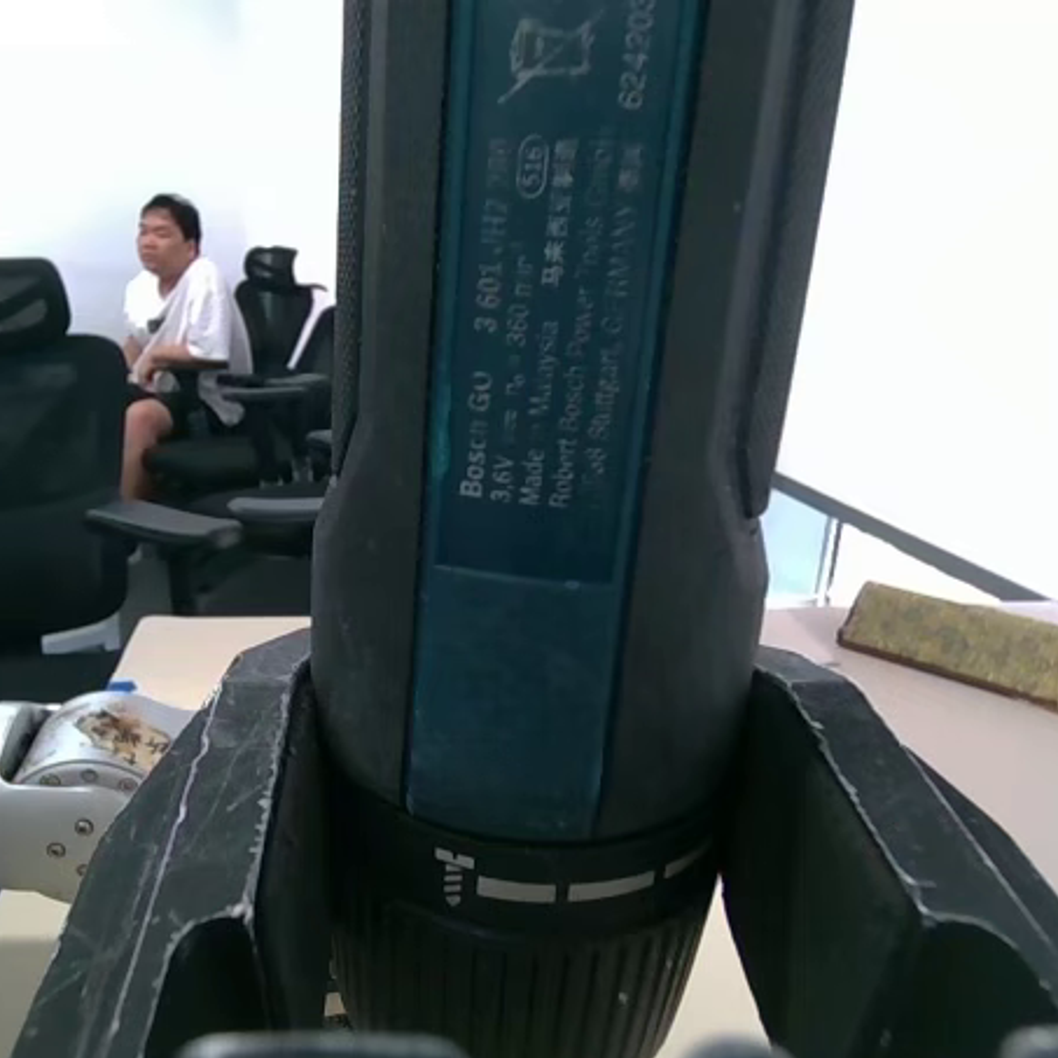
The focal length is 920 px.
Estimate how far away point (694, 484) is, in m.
0.063
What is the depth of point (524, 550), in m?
0.063
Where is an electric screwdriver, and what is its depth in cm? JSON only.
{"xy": [582, 181], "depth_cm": 5.8}
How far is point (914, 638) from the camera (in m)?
0.622
